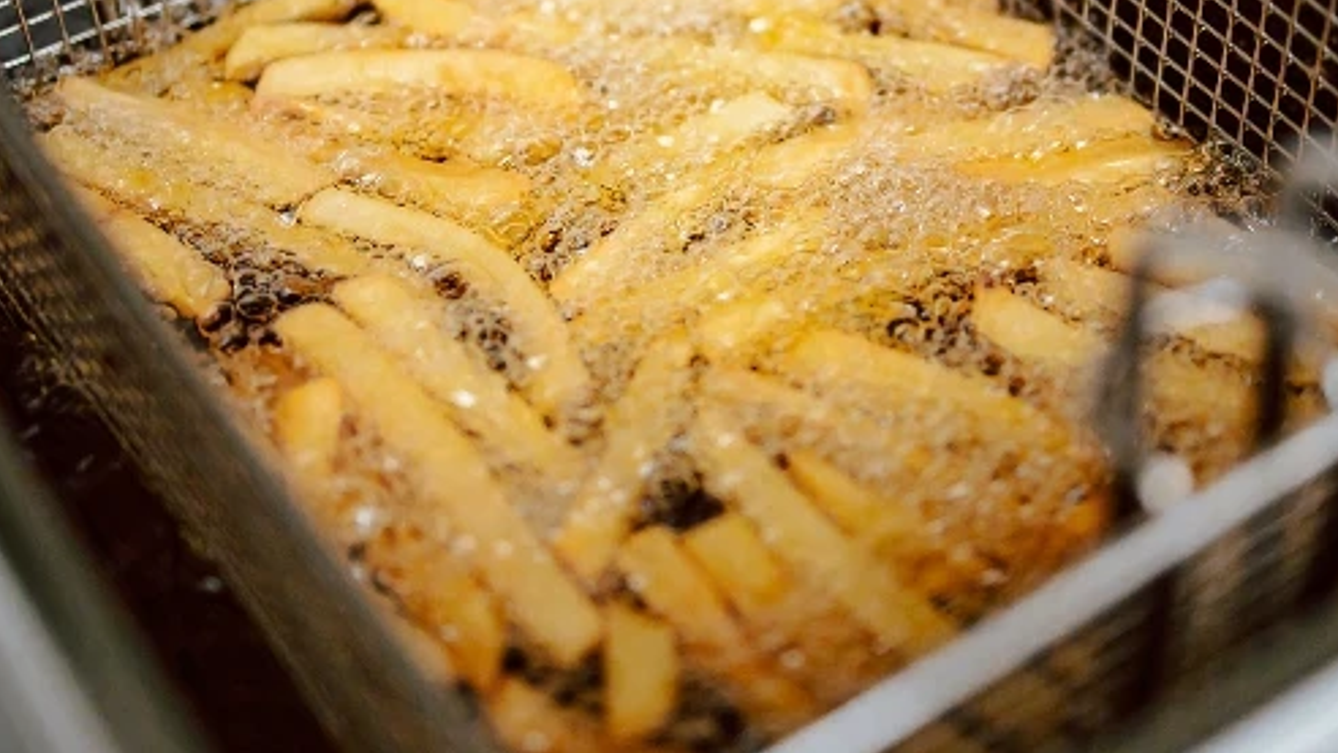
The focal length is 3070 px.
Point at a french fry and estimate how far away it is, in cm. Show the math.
Location: (450, 482)
Edge pixels: (305, 305), (588, 651)
Apparent span = √((588 - 305)² + (651 - 305)²) = 447 px
Real span ≈ 8.1 cm
Depth = focal length · real span / apparent span = 3070 · 8.1 / 447 = 55.6 cm
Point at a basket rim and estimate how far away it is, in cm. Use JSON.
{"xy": [1053, 596], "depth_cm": 41.3}
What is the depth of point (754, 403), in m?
0.60
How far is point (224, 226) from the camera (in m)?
0.64
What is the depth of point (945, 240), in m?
0.65
